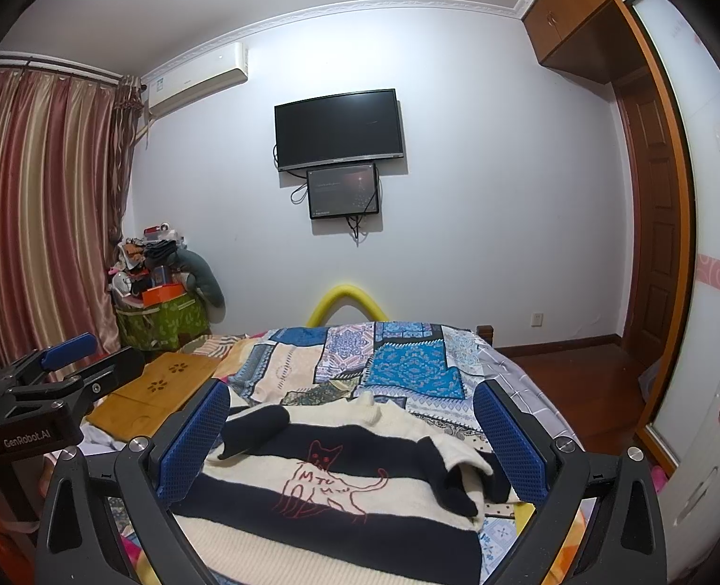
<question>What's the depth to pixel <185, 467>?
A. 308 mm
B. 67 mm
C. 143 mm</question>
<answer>B</answer>
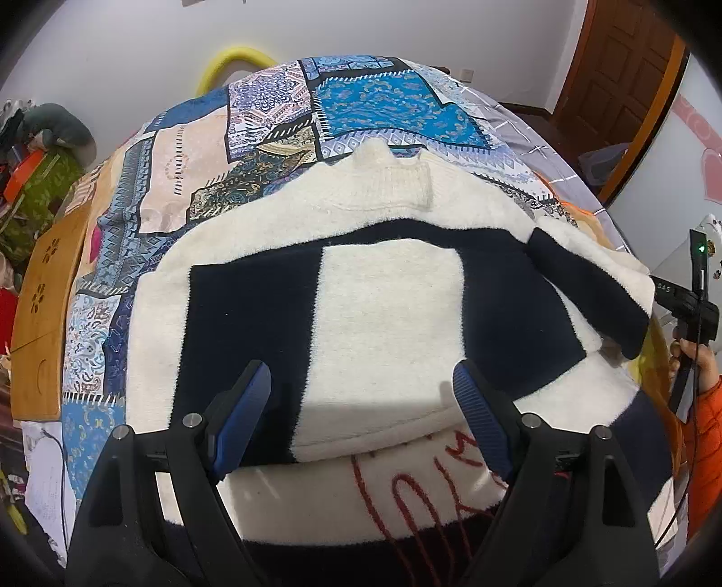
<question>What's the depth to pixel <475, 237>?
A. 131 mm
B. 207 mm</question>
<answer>B</answer>
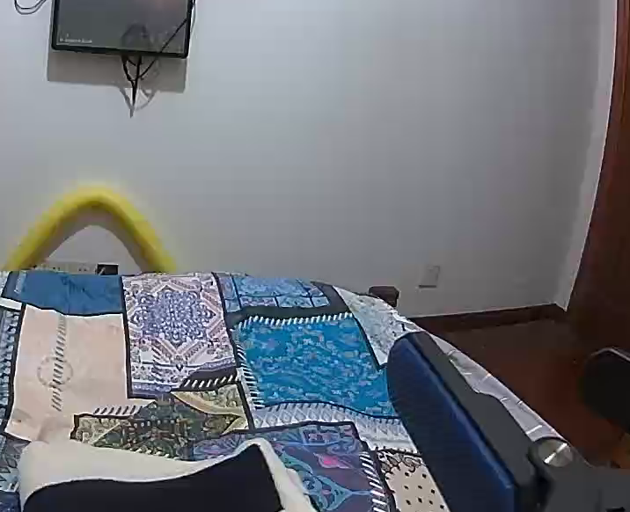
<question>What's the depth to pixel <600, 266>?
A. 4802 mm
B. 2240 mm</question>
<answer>B</answer>
